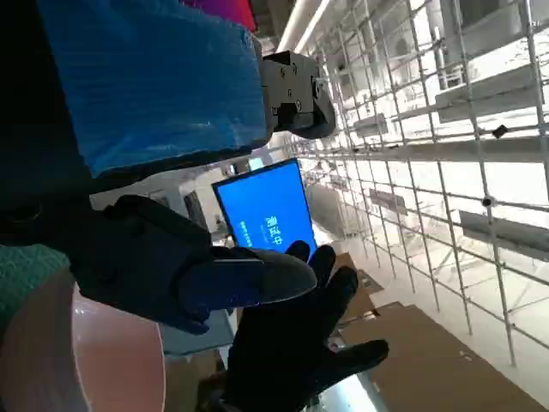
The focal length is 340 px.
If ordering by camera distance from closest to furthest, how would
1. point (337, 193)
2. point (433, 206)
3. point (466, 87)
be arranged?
point (466, 87)
point (433, 206)
point (337, 193)

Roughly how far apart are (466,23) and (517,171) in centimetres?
124.7

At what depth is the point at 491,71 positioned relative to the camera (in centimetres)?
256.7

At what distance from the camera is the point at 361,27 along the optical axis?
420.7cm

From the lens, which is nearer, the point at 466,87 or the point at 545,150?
the point at 545,150

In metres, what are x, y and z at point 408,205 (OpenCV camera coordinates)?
(1.710, -0.032, 4.241)

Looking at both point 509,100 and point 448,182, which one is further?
point 448,182

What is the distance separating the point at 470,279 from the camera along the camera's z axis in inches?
133.34

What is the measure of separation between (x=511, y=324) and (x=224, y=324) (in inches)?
116.55

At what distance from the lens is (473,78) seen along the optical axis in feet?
9.02

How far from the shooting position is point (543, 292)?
2.63m

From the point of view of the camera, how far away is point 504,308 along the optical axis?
2932mm

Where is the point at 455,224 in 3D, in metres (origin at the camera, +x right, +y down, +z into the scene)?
(1.856, 0.167, 3.416)

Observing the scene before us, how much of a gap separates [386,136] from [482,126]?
1.53 meters

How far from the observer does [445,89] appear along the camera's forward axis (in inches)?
121.09

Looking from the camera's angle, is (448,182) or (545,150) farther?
(448,182)

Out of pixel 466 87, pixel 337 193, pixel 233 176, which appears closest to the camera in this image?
pixel 233 176

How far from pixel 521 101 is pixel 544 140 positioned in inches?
14.09

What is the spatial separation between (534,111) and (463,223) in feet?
4.29

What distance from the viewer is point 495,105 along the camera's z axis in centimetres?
257.4

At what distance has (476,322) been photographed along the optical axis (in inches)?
130.01

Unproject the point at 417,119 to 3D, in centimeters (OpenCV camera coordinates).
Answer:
(153.8, -94.4, 357.8)

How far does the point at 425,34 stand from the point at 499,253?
83.72 inches
